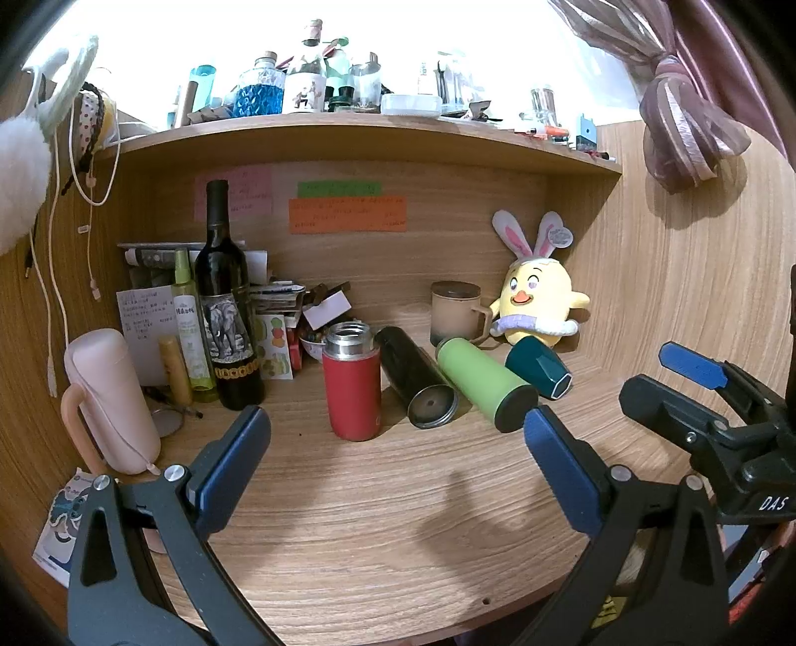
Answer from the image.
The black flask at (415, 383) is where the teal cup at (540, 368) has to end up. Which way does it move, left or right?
Left
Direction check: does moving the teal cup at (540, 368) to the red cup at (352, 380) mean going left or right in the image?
Left
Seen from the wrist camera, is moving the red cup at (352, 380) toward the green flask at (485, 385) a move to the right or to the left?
Right
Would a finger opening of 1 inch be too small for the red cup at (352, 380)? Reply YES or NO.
YES
